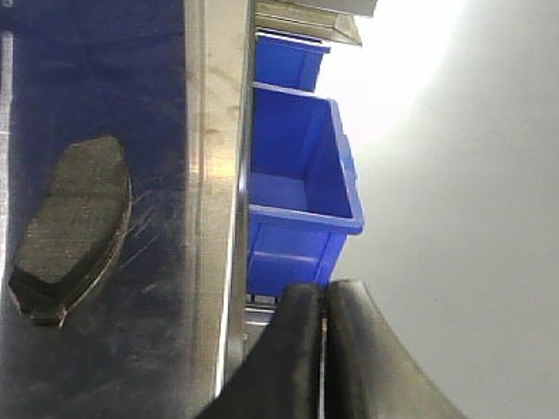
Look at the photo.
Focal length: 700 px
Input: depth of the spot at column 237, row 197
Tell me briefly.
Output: About 1.2 ft from the camera.
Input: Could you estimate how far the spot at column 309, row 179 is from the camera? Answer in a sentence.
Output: That's 4.3 ft.
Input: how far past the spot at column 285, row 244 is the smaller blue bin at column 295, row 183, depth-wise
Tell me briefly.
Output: 1.1 ft behind.
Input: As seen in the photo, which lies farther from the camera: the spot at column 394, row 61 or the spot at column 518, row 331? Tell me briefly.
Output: The spot at column 394, row 61.
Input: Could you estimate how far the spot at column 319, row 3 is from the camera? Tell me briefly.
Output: Estimated at 2.3 ft.
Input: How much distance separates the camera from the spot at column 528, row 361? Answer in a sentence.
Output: I'd say 4.5 ft.
